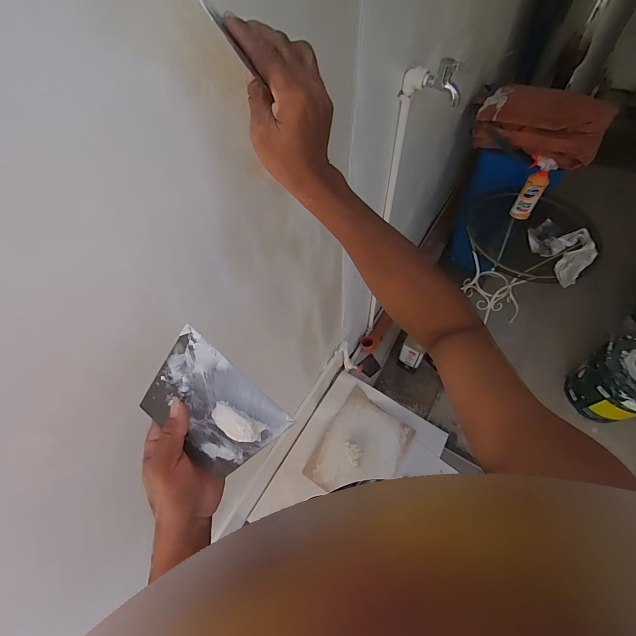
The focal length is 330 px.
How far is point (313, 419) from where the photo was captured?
4.836ft

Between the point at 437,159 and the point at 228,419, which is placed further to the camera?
the point at 437,159

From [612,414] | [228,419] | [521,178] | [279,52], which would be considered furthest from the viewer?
[612,414]

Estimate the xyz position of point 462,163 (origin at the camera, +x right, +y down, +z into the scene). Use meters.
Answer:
(0.668, -0.712, 1.509)

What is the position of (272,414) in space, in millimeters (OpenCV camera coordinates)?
(-47, 99, 346)

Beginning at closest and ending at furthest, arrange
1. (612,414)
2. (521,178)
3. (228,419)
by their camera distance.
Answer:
(228,419)
(521,178)
(612,414)

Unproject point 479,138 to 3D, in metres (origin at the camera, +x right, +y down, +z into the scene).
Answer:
(0.683, -0.761, 1.383)

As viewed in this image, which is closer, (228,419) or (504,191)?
(228,419)

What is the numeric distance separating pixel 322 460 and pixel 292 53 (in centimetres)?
140.6

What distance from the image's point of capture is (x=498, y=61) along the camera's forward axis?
1.57 meters

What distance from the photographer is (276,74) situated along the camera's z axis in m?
0.27

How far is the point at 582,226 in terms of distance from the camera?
1220 mm

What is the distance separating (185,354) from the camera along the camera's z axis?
349 millimetres

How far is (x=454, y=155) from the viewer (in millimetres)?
1528

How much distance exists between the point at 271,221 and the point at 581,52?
1.93 meters

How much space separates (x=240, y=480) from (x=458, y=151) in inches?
64.88

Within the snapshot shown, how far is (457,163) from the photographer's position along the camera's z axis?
1533mm

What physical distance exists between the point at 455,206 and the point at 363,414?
1.11 m

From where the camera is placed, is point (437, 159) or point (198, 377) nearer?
point (198, 377)

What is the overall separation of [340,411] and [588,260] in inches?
43.95

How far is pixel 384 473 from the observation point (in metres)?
1.38

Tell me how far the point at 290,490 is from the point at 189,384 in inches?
47.15

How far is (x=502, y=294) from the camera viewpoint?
4.876 ft
